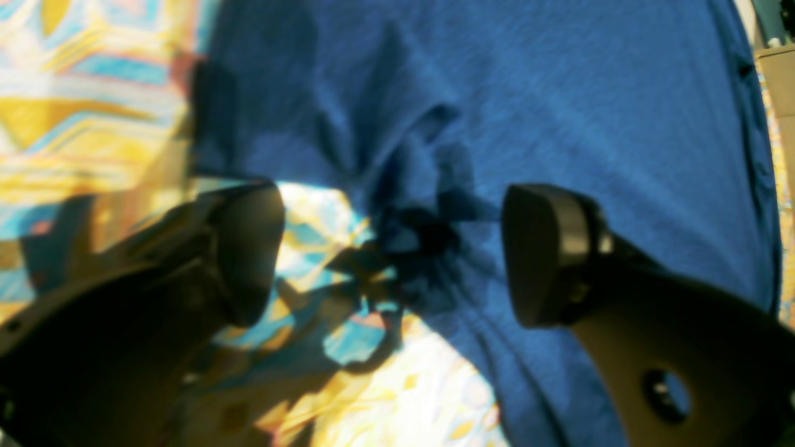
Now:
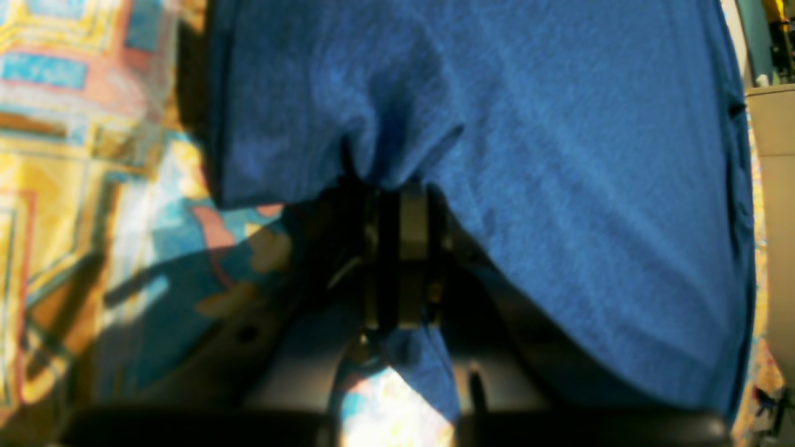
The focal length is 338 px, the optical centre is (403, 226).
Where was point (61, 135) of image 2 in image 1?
[151, 120]
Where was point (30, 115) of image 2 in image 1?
[128, 106]
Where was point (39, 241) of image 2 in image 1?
[140, 197]
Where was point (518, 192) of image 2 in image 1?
[516, 156]
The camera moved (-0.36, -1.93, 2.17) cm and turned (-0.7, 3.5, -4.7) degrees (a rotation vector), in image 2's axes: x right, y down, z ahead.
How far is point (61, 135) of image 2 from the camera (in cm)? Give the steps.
Same point in image 1: (151, 120)
Lens distortion: small
Without the rotation = (151, 120) rotated by (0.7, -3.5, 4.7) degrees = (127, 88)
Shift in x = 127 - 61 = 66 px
Pixels from centre = 127 - 403 = -276 px
Depth = (focal length * move right - pixels from centre * move ahead) / shift = (338 * (-0.36) - (-276) * 2.17) / 66 = (-121.68 - (-598.92)) / 66 = 477.24 / 66 = 7.2 cm
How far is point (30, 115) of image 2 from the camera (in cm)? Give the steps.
Same point in image 1: (128, 106)
Lens distortion: too large to triangulate
Depth by eye ~ 6.9 cm
